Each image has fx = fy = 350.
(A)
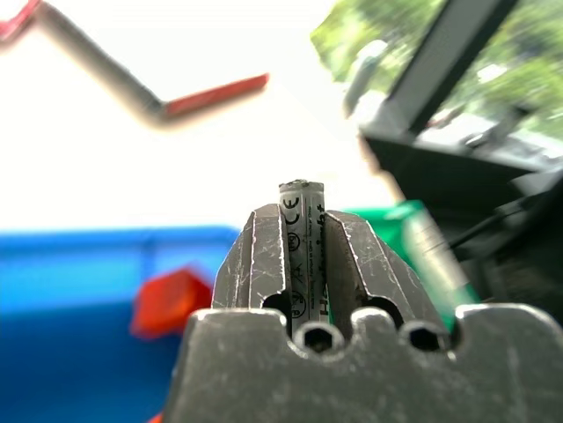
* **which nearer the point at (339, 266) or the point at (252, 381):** the point at (252, 381)
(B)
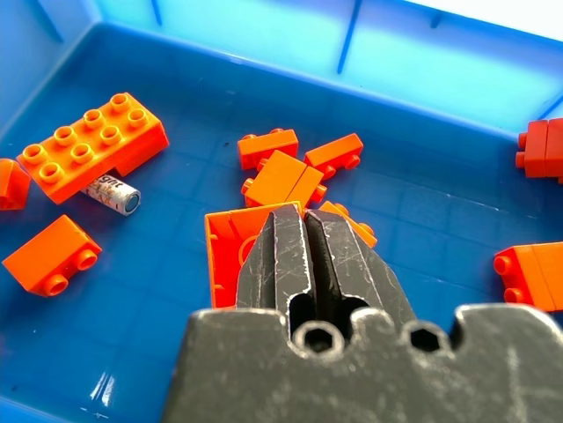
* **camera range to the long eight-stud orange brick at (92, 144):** 16.4 cm
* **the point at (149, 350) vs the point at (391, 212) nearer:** the point at (149, 350)
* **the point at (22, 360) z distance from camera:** 14.2 cm
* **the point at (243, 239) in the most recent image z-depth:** 12.0 cm
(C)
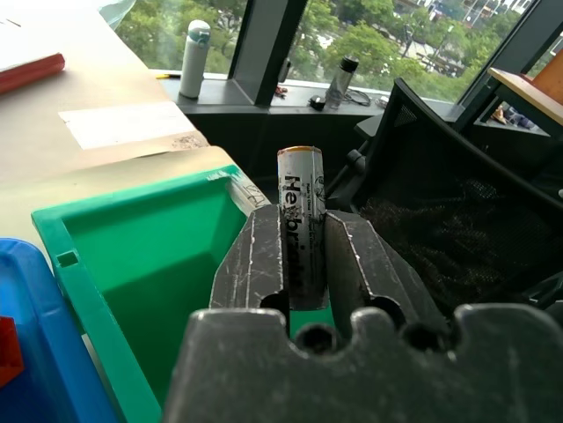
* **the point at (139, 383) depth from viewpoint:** 13.5 cm
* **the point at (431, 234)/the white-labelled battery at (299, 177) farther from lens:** the point at (431, 234)
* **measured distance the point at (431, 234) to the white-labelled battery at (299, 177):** 79.6 cm
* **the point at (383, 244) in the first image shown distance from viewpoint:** 7.5 cm
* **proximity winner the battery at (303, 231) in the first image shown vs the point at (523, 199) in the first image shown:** the battery at (303, 231) in the first image shown
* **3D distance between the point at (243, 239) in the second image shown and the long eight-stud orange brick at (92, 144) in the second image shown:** 9.7 cm
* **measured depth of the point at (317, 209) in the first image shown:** 9.4 cm
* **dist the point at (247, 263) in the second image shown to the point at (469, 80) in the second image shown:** 18.1 cm
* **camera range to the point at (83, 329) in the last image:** 15.8 cm
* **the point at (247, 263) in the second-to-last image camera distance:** 7.6 cm
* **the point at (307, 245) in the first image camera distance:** 9.1 cm
